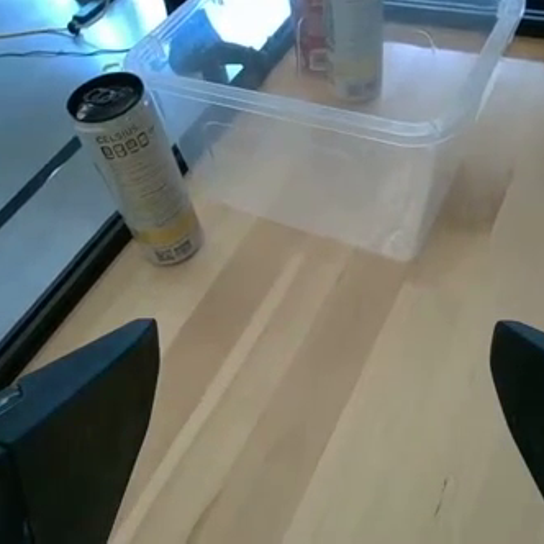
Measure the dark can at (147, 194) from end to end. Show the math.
True size ≈ 16.0 cm
Edges: (98, 77), (176, 263)
Size in the image = √((176 − 98)² + (263 − 77)²) = 202 px
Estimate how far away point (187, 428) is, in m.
0.367
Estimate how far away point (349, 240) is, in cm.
43.6
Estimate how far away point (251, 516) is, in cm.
32.4
